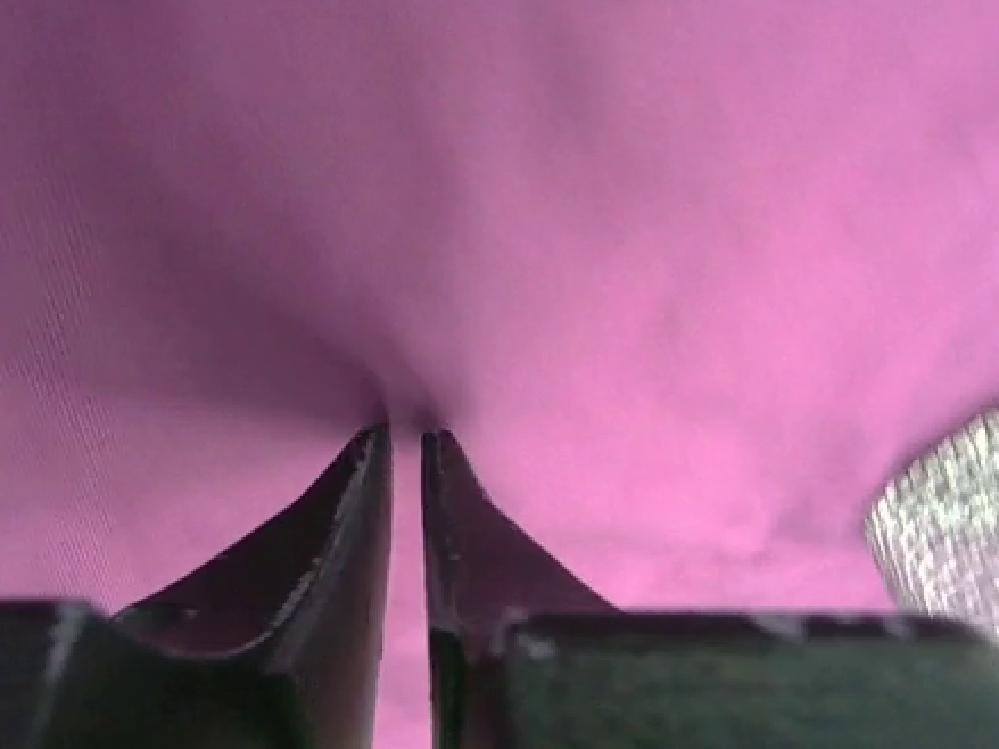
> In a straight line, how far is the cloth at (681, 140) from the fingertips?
Approximately 65 mm.
